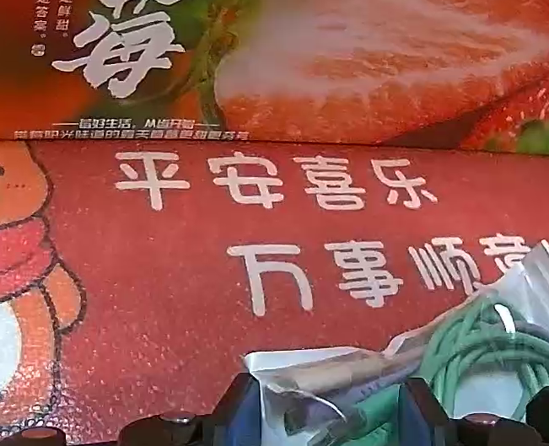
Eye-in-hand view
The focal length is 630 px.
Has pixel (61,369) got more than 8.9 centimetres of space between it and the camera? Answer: Yep.
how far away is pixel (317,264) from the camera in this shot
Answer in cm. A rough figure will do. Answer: 22 centimetres.
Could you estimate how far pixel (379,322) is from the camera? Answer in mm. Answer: 210 millimetres.
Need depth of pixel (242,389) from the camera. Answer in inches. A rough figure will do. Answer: 5 inches.
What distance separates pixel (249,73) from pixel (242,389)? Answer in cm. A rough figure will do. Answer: 13 centimetres.
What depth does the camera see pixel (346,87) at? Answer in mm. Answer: 238 millimetres.
